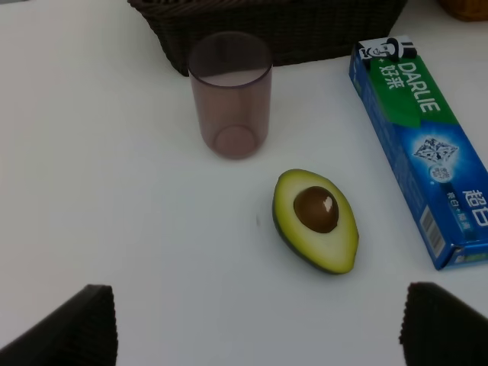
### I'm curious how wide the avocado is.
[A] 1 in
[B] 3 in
B

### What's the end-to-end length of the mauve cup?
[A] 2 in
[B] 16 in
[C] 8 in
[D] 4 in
D

